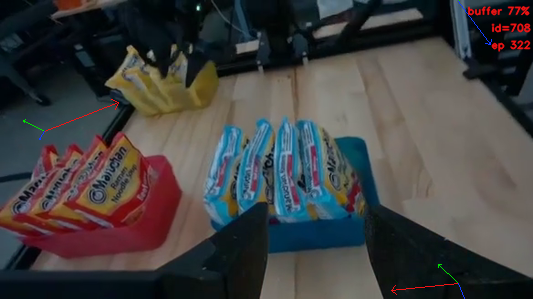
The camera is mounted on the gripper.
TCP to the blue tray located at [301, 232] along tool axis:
17.9cm
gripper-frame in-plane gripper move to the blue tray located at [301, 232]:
0.3cm to the left; 11.9cm down
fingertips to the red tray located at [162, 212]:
36.1cm
